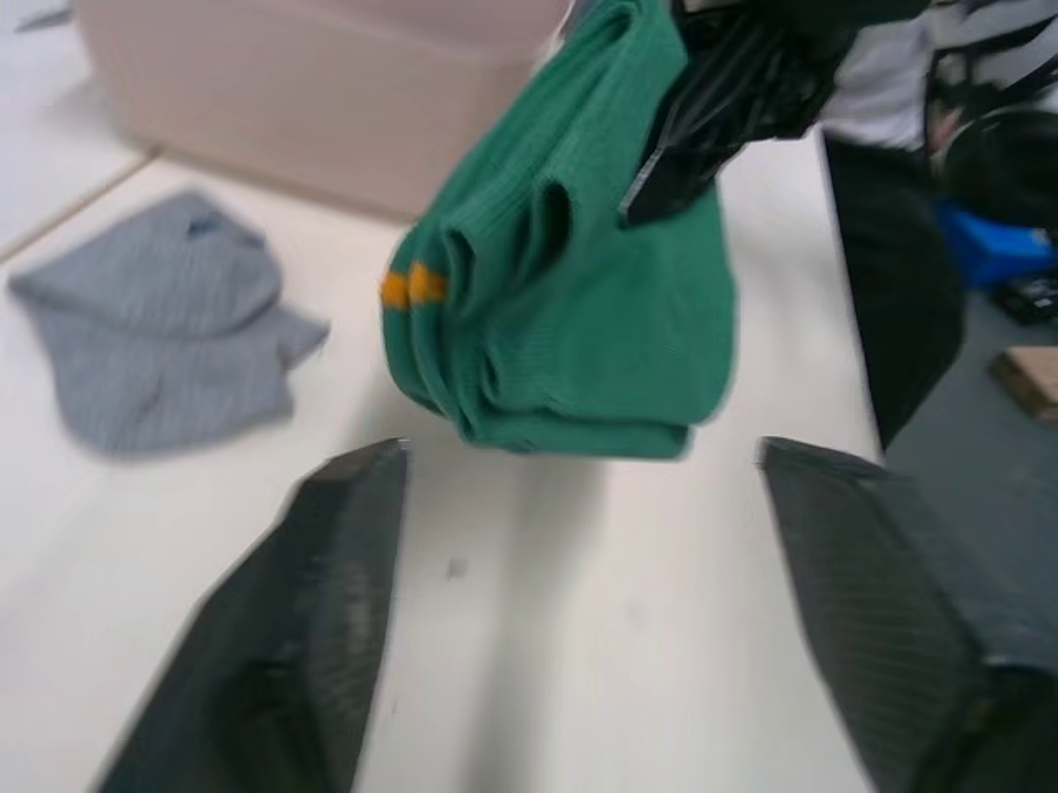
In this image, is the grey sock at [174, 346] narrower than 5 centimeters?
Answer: no
